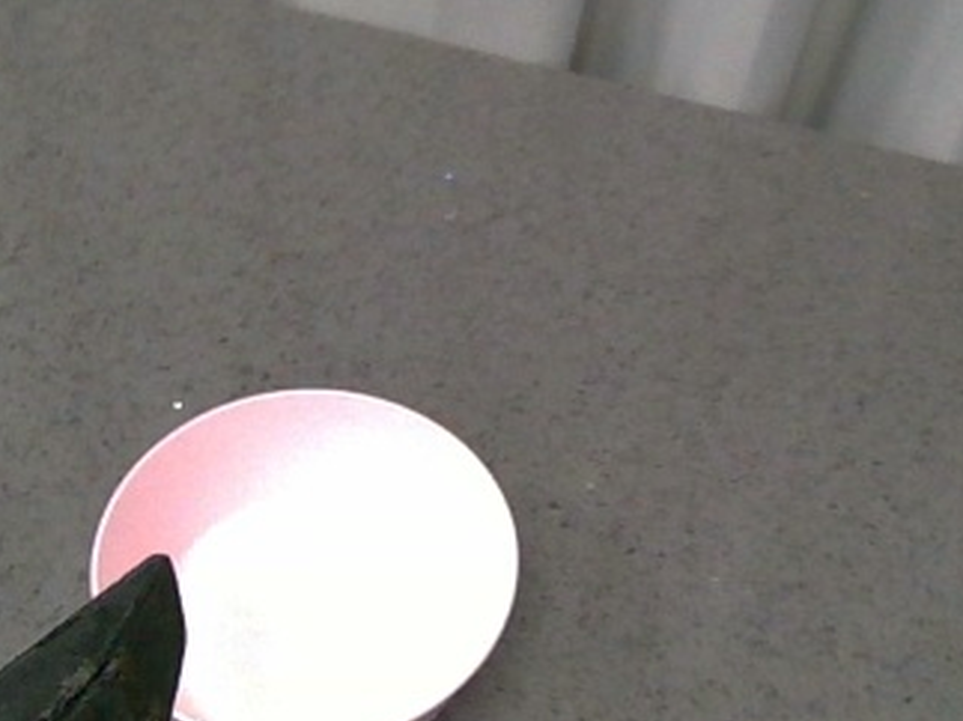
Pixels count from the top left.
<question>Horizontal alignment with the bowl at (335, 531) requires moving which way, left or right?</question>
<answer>left</answer>
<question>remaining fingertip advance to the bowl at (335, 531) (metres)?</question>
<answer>0.236</answer>
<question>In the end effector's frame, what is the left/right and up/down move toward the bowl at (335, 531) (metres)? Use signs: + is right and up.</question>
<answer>(-0.082, -0.193)</answer>
